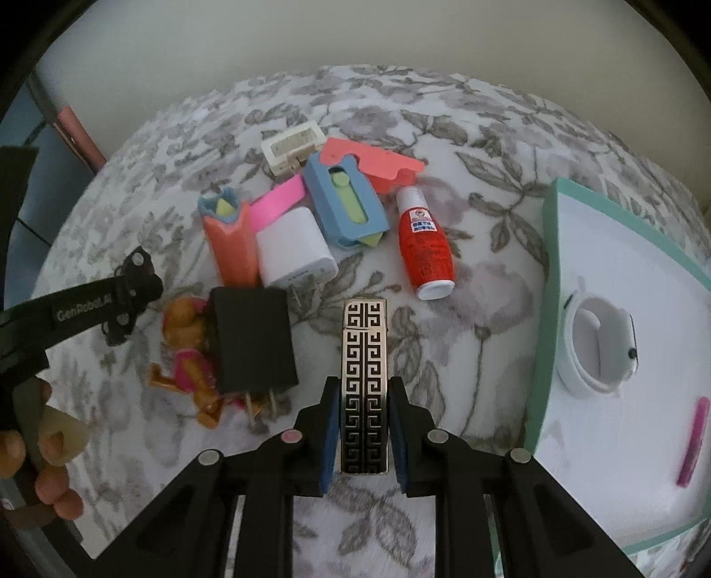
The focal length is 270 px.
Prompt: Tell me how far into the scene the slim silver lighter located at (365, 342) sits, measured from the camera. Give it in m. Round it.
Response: Approx. 0.12 metres.

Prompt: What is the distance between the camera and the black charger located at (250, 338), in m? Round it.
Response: Approx. 0.12 metres.

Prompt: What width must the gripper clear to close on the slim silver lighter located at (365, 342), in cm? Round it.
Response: Approx. 2 centimetres.

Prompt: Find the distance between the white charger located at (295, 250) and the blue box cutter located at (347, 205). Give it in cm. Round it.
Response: Approx. 4 centimetres.

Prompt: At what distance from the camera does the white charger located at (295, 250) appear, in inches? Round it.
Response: Approx. 6 inches.

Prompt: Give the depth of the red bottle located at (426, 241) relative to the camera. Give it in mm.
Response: Approx. 141 millimetres.

